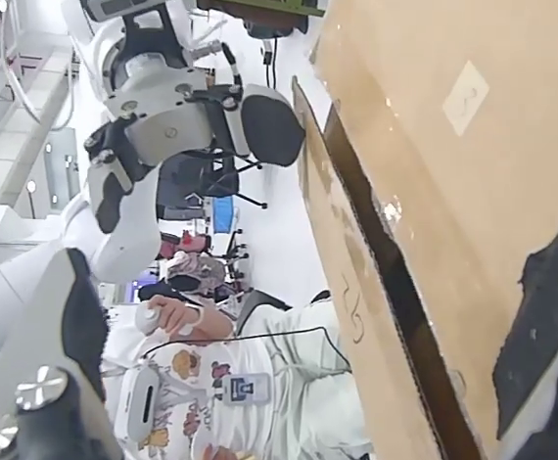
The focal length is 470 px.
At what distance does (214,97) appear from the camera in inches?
12.55

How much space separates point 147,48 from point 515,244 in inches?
12.33

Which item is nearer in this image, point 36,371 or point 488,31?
point 36,371

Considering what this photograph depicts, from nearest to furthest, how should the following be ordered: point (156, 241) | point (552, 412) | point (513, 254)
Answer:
1. point (552, 412)
2. point (513, 254)
3. point (156, 241)

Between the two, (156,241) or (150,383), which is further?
(150,383)

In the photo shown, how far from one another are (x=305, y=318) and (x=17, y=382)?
1.024 metres

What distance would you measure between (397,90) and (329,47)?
10.8 centimetres

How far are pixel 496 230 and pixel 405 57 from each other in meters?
0.101

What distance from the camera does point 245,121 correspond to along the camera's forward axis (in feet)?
1.022

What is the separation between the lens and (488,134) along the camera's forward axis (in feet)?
0.478

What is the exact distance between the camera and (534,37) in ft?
0.421

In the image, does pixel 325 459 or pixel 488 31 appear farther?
pixel 325 459

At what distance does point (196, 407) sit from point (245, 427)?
0.380 ft

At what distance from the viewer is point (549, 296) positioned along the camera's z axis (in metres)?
0.085

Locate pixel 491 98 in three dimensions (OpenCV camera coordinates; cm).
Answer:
(6.8, -4.3, 14.6)

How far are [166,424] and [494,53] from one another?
1056mm

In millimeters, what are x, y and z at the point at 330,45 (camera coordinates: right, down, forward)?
(30, -117, 295)

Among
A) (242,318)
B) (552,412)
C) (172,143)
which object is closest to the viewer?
(552,412)

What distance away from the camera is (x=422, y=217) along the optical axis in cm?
17.9

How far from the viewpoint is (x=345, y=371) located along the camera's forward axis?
1.029 meters

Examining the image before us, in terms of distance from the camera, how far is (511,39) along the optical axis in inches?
5.42

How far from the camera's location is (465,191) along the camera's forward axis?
15.5 centimetres

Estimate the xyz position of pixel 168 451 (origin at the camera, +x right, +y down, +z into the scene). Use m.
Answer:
(-0.242, 0.473, 1.004)
